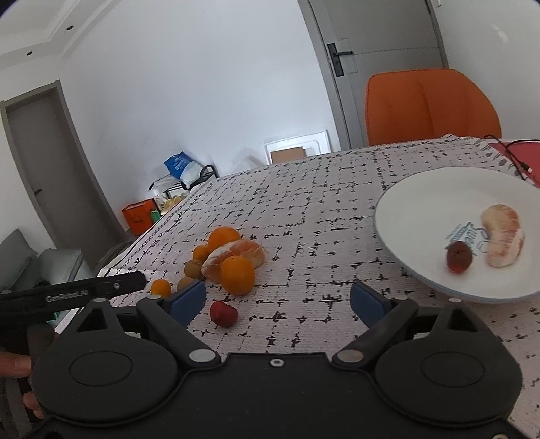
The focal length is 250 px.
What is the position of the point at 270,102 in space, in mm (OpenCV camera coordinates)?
(-51, -842, 1614)

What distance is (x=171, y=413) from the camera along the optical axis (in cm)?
3.6

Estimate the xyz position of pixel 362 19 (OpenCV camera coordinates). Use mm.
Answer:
(537, -1293, 1136)

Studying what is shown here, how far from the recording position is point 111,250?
2343 mm

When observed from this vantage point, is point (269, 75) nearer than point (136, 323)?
No

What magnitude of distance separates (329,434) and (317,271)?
0.21m

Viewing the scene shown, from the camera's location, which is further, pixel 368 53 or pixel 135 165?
pixel 135 165

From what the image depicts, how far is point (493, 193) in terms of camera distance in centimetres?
20.7

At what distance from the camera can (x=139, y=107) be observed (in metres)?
1.82

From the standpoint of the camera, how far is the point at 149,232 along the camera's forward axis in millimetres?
457

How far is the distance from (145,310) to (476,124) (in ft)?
2.89

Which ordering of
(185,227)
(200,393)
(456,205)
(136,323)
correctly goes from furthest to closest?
(185,227) > (456,205) > (136,323) > (200,393)

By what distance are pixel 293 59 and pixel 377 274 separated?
1.64 metres

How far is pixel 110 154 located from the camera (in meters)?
2.14

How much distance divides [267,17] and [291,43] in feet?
0.88

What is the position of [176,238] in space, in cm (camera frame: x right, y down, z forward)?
(-16.6, 2.5, 38.9)

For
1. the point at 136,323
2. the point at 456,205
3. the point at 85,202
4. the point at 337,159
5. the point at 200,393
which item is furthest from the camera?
the point at 85,202

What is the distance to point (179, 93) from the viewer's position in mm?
1699

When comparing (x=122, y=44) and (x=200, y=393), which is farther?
(x=122, y=44)

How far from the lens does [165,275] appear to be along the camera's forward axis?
0.31 meters

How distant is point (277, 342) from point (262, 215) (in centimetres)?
20.9

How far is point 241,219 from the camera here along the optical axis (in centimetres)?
37.2

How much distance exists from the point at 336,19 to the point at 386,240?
166.7 cm
